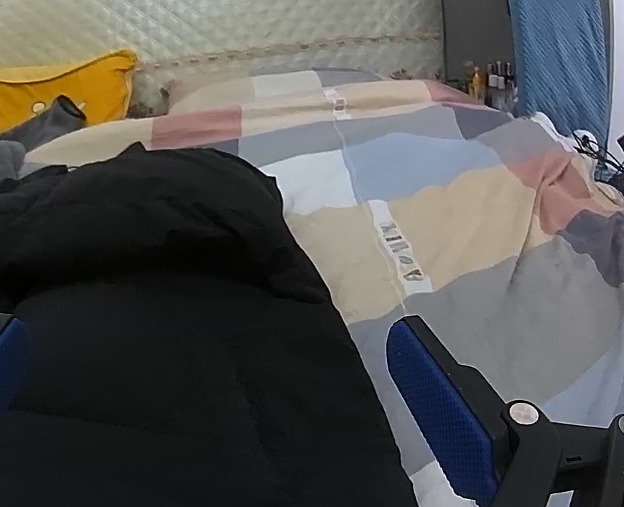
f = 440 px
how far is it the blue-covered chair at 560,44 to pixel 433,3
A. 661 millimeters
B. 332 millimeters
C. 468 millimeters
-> C
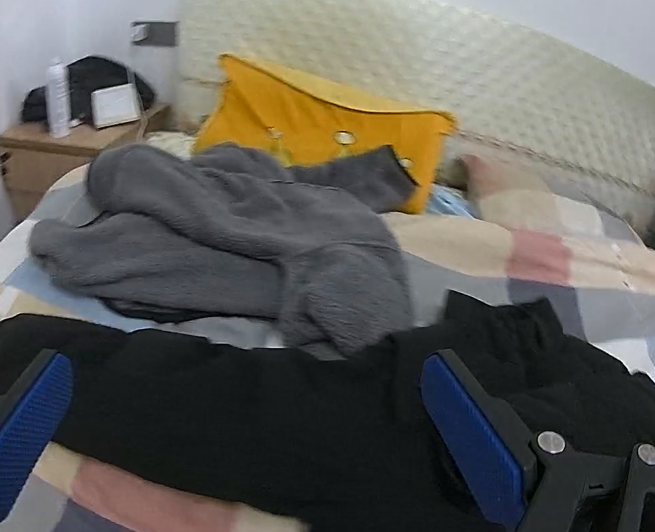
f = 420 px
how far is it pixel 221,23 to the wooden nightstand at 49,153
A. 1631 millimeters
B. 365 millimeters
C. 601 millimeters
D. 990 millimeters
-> C
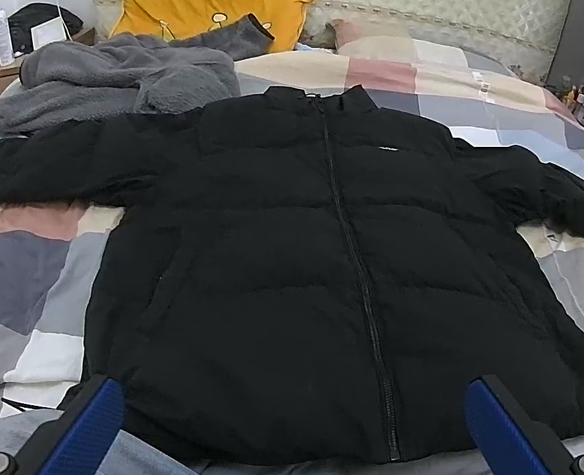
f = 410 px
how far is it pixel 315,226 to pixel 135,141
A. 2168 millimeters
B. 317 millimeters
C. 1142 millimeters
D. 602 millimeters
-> B
